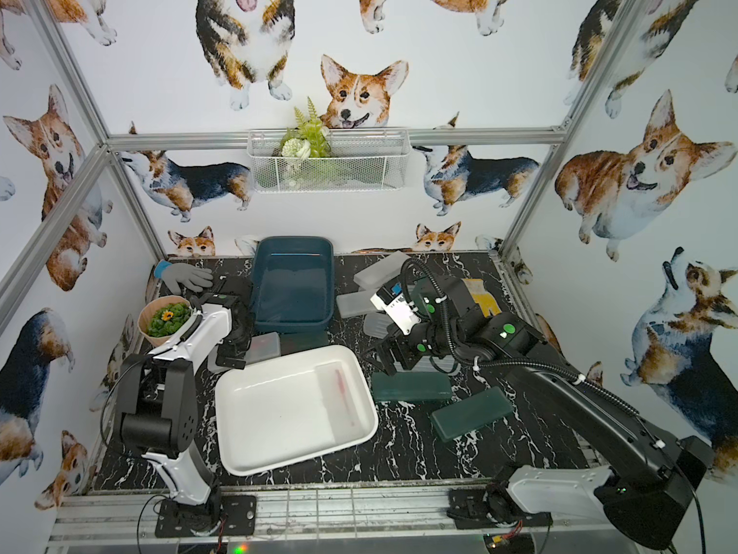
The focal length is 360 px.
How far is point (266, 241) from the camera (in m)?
1.199
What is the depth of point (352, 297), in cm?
108.1
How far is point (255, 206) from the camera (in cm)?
115.2
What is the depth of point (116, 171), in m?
0.982
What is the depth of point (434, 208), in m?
1.161
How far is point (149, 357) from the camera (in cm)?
50.1
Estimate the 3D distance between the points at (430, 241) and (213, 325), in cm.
88.7
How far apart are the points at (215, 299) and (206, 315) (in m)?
0.063
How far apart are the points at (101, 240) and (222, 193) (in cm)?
35.7
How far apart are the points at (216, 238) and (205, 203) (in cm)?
15.4
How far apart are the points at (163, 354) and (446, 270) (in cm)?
95.5
